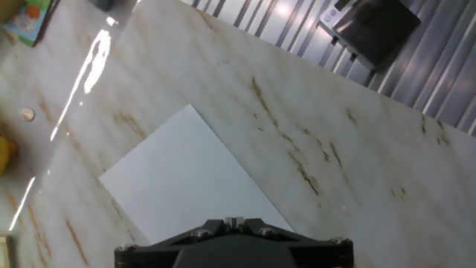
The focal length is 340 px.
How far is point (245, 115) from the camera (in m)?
0.569
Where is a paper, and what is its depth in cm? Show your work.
Position in the image: (179, 183)
Edges: (149, 240), (240, 166)
Size in pixels = sqrt((240 - 149)^2 + (240 - 166)^2) = 117 px
Actual size: about 20.6 cm
Distance = focal length * actual size / size in pixels = 340 * 20.6 / 117 = 59.9 cm
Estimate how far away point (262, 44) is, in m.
0.564
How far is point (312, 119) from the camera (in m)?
0.560
